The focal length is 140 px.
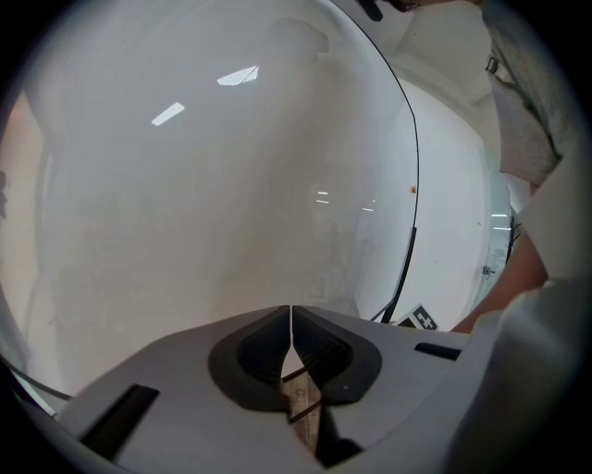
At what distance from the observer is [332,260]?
0.568 ft

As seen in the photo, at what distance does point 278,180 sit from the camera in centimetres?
10.7

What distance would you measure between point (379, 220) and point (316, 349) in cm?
24.6

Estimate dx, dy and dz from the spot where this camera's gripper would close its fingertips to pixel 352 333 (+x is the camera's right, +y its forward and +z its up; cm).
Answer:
(2.2, -4.7, 0.2)

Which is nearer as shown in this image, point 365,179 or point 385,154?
point 365,179

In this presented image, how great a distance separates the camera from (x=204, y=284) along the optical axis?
3.43 inches

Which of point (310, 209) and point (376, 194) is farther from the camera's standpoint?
point (376, 194)

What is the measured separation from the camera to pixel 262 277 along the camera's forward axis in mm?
116

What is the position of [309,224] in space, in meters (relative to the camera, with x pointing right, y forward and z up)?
(0.013, 0.137, 0.013)

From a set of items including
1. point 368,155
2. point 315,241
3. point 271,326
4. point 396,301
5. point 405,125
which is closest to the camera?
point 271,326

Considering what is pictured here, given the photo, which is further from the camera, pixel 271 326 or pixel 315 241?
pixel 315 241

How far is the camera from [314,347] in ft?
0.26

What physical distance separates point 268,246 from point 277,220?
2.3 cm

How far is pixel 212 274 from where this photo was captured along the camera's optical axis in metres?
0.09

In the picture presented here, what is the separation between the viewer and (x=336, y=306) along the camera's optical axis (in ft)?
0.68

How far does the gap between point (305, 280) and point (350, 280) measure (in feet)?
0.34

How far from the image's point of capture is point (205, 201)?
79 millimetres

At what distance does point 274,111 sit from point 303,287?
0.17 metres

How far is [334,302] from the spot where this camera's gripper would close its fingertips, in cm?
11.2

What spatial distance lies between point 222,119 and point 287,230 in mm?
99

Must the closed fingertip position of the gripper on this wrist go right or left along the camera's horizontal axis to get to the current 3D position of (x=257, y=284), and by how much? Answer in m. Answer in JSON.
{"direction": "left", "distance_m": 0.041}

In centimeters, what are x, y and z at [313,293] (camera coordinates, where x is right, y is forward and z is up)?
(2.1, 16.3, -6.8)

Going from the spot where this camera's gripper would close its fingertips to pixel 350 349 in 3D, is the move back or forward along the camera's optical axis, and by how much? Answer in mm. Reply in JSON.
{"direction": "back", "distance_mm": 56}

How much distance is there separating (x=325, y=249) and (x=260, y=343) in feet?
0.38

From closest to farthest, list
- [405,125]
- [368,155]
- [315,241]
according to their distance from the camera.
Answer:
[315,241] → [368,155] → [405,125]

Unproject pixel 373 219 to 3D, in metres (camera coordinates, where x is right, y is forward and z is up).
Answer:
(0.135, 0.225, 0.030)

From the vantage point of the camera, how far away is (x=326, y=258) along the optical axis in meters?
0.17
